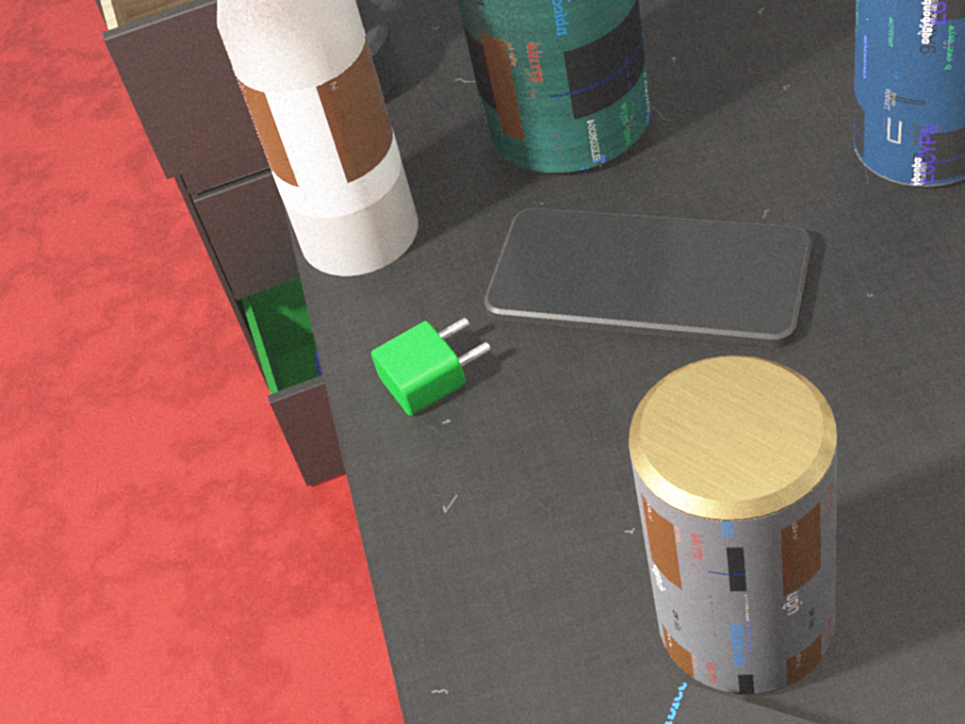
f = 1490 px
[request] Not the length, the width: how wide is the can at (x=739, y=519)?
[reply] The can at (x=739, y=519): about 0.063 metres.
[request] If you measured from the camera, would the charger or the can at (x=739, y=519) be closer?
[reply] The can is nearer.
